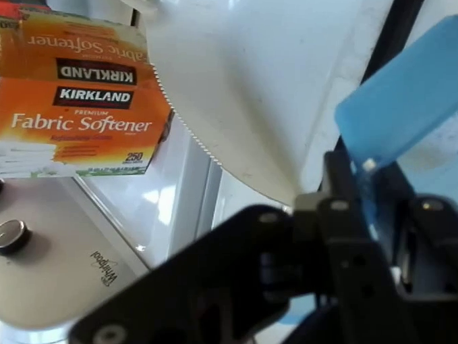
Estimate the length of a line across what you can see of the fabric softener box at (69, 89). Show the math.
True size: about 17.2 cm
Endpoints: (69, 14), (71, 176)
Apparent size = sqrt((71 - 69)^2 + (176 - 14)^2) = 162 px
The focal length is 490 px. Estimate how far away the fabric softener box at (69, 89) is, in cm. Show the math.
Distance = focal length * true size / apparent size = 490 * 17.2 / 162 = 52.0 cm
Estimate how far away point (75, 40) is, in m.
0.49
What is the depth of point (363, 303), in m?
0.09
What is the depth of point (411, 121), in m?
0.15
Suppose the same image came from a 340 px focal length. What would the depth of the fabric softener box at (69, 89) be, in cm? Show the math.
Distance = focal length * true size / apparent size = 340 * 17.2 / 162 = 36.1 cm
